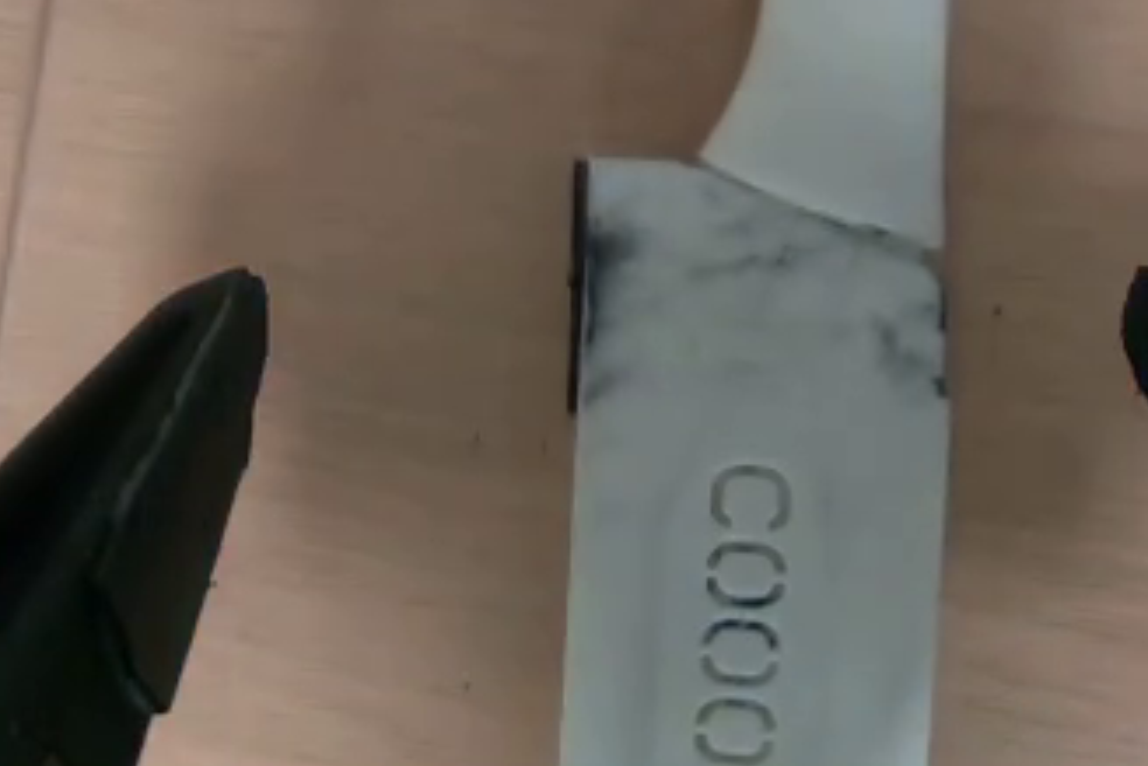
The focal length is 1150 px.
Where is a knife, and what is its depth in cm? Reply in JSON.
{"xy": [757, 393], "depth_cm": 11.8}
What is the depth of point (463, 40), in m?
0.141
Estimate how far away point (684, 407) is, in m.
0.118
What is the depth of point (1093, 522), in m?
0.139
